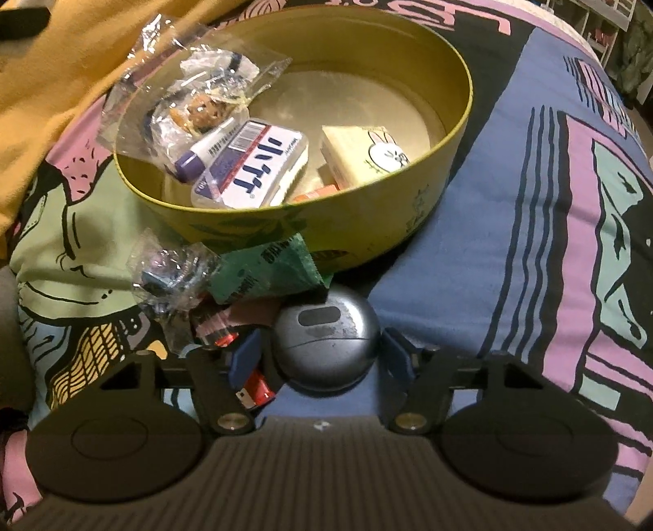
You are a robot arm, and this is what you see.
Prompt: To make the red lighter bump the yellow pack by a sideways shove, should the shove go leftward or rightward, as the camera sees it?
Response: Rightward

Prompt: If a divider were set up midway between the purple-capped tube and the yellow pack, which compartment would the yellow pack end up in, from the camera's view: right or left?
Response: Right

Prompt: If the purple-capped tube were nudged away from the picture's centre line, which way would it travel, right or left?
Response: Left

